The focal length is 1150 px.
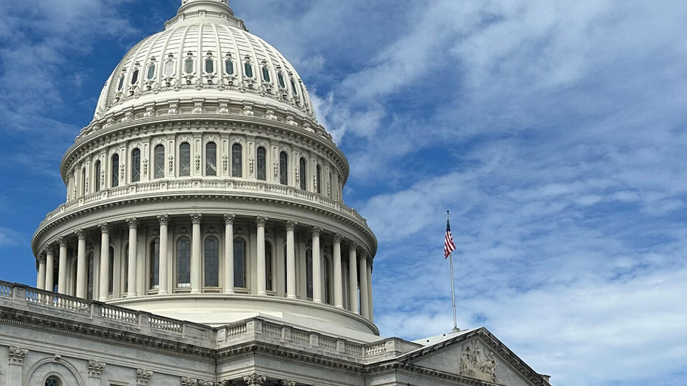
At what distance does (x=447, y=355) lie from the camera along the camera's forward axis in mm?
75088

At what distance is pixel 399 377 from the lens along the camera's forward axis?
71.3m

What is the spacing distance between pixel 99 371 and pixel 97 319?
286cm

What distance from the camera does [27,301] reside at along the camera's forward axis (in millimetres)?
58798

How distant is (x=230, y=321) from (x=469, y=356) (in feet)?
53.8

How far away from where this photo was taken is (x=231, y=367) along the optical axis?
67.1 m

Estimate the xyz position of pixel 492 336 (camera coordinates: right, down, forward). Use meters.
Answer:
(10.08, 9.80, 78.86)

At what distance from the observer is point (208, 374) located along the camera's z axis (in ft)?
220

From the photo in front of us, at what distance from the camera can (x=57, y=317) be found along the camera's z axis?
5940cm

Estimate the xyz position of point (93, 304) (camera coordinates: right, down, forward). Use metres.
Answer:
(-13.74, 6.14, 62.51)

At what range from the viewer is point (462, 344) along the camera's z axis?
3015 inches

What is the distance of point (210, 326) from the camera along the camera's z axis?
6928 centimetres

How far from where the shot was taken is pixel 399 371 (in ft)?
234

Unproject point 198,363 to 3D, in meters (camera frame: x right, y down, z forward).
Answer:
(-8.49, 9.97, 66.82)
